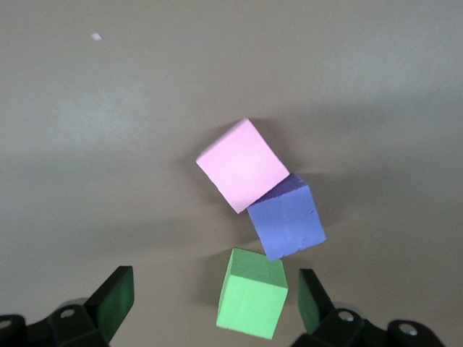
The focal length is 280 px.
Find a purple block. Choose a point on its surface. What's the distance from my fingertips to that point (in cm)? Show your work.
Where the fingertips would meet: at (216, 282), depth ≈ 16.4 cm
Purple block: at (288, 218), depth ≈ 26.0 cm
Ahead = object depth - fingertip depth = 26.0 - 16.4 = 9.6 cm
Right of the fingertips ≈ 6.1 cm
Down from the fingertips ≈ -2.3 cm
Distance = sqrt(ahead^2 + right^2 + down^2) = sqrt(9.6^2 + 6.1^2 + (-2.3)^2) = 11.6 cm
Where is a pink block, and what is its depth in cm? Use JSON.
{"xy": [243, 164], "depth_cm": 24.8}
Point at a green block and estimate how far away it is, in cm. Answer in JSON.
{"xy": [252, 292], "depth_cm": 27.8}
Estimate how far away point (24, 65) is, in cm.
28.9
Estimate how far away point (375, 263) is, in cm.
33.2
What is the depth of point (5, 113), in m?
0.299
